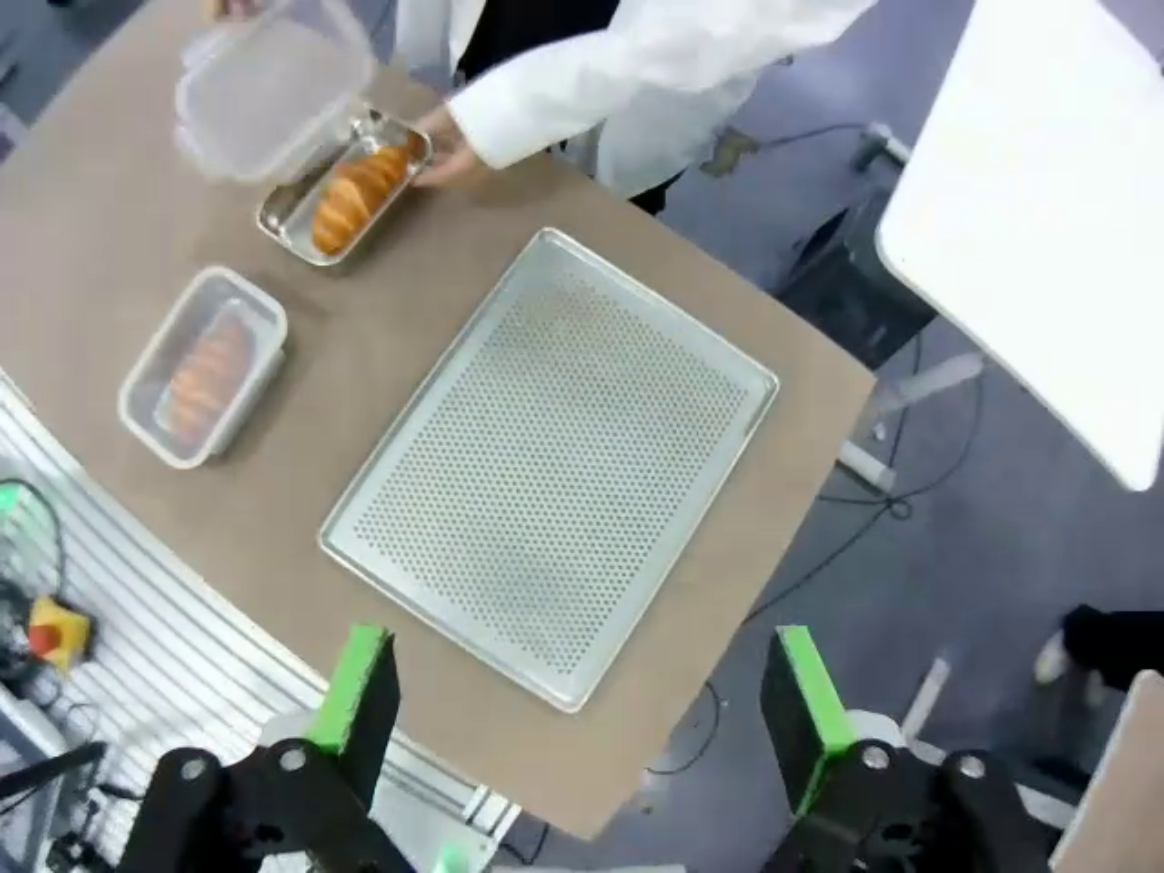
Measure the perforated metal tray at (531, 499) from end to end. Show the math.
True span ≈ 40.8 cm
Edges: (442, 630), (663, 299)
Span in pixels = sqrt((663 - 442)^2 + (630 - 299)^2) = 398 px
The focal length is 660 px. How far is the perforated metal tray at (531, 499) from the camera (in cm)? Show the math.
Distance from the camera = focal length * true span / span in pixels = 660 * 40.8 / 398 = 67.7 cm
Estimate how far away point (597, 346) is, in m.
0.68
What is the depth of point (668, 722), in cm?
62.7
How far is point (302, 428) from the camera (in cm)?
63.5
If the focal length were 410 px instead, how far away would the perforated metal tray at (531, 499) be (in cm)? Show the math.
Distance from the camera = focal length * true span / span in pixels = 410 * 40.8 / 398 = 42.0 cm
